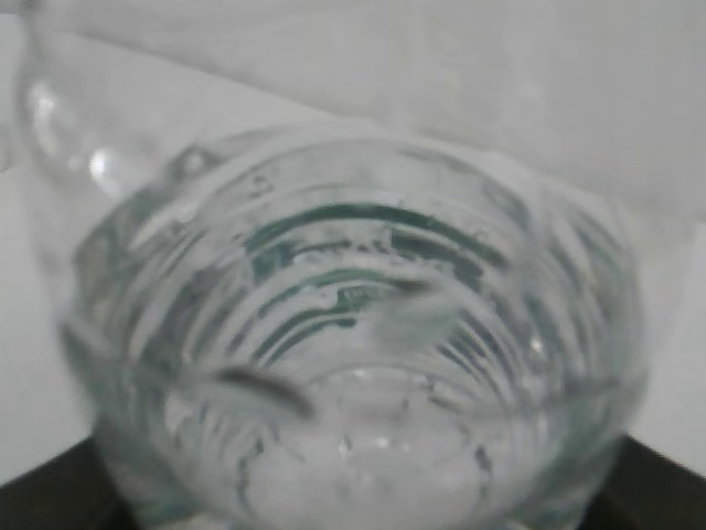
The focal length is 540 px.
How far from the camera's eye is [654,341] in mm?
319

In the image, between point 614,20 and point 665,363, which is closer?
point 665,363

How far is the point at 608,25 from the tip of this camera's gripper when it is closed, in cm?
37.2

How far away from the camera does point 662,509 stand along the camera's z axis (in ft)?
0.20

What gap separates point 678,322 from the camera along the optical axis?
331 millimetres

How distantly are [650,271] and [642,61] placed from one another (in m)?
0.15

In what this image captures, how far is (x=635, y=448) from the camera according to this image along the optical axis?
79 millimetres

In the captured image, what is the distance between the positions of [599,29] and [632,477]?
39.9 cm

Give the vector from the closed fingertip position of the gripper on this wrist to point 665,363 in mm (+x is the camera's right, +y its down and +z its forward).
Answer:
(175, 41, 185)

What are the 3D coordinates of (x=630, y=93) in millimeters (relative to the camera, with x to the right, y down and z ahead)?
(206, -114, 408)

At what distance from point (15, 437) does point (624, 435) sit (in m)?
0.29

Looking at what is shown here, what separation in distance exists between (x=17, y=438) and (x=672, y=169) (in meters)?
0.47

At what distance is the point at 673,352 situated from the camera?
1.026ft

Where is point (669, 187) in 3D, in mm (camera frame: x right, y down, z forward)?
(250, -46, 434)

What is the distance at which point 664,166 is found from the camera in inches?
16.81

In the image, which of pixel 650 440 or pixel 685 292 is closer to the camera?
pixel 650 440

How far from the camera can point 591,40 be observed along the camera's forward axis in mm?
400

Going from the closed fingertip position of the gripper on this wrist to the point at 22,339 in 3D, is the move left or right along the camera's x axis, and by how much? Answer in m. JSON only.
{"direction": "left", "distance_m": 0.184}

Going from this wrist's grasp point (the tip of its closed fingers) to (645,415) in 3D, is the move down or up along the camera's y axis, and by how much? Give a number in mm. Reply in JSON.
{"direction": "down", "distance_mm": 61}

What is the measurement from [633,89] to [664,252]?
12.3 cm

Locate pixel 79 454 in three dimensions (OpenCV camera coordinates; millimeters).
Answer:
(-38, 29, 75)

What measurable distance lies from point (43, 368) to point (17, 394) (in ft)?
0.06

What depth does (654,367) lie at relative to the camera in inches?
11.97

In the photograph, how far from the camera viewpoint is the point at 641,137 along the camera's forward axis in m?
0.42
